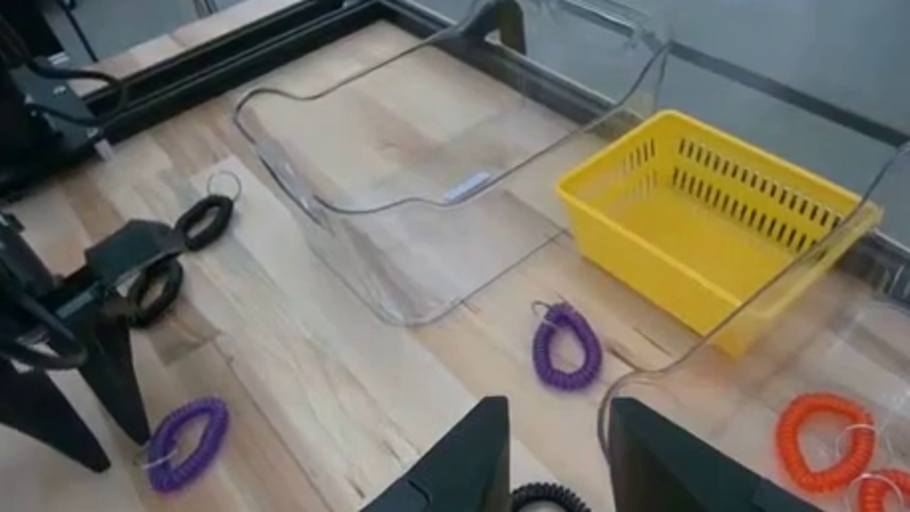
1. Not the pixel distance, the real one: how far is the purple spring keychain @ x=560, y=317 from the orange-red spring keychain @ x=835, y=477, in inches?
6.7 in
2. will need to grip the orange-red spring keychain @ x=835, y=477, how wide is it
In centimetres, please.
4.6 cm
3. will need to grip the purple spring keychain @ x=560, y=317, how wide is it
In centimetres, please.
3.8 cm
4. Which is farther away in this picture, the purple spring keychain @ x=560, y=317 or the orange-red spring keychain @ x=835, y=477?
The purple spring keychain
